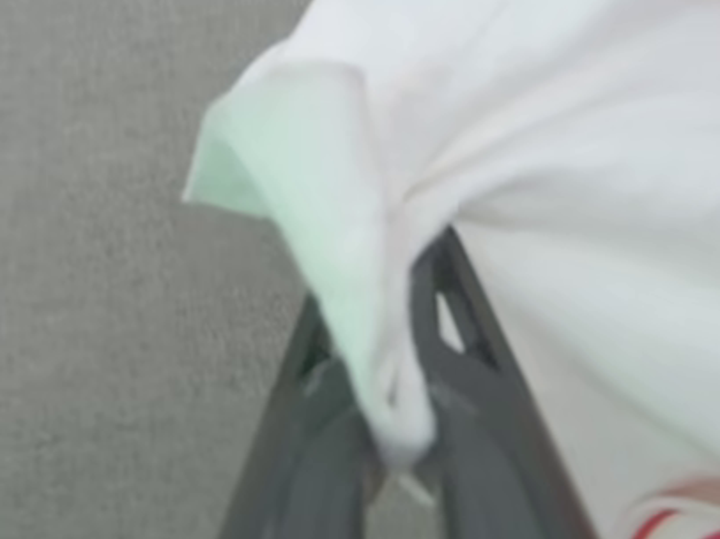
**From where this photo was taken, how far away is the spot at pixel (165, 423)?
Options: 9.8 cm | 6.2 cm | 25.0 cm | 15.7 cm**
25.0 cm

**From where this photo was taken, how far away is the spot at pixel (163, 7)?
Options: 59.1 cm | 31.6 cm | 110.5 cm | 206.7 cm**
31.6 cm

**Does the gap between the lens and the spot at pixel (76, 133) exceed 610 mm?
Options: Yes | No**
No

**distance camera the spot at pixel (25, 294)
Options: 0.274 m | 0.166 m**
0.274 m

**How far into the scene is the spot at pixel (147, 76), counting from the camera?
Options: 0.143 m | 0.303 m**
0.303 m

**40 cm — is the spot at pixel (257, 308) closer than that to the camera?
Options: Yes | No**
Yes

